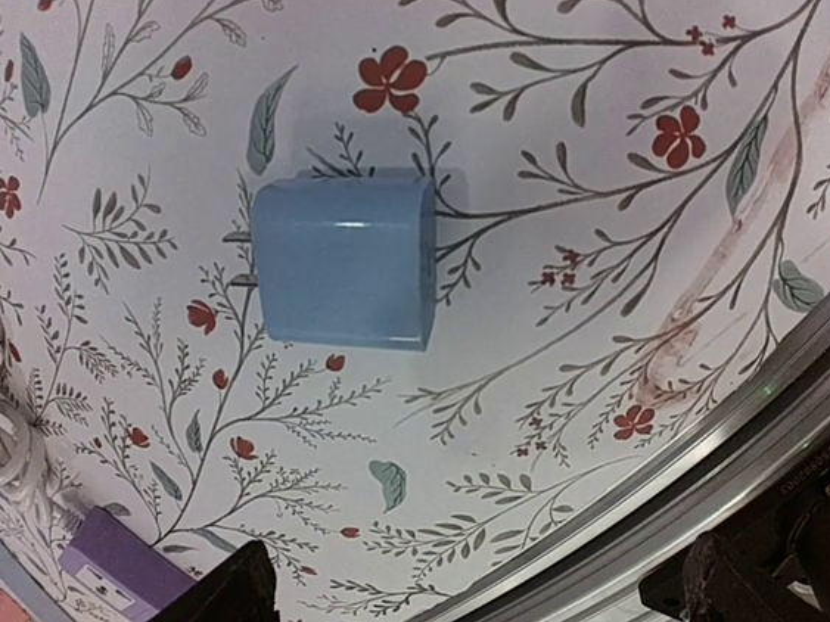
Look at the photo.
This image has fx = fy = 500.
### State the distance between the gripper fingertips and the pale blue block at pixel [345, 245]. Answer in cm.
7.6 centimetres

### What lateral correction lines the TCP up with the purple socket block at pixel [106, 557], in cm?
19.3 centimetres to the left

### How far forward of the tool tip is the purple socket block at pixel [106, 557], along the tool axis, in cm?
6.0 centimetres

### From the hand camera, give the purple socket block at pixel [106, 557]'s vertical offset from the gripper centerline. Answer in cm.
11.1 centimetres down

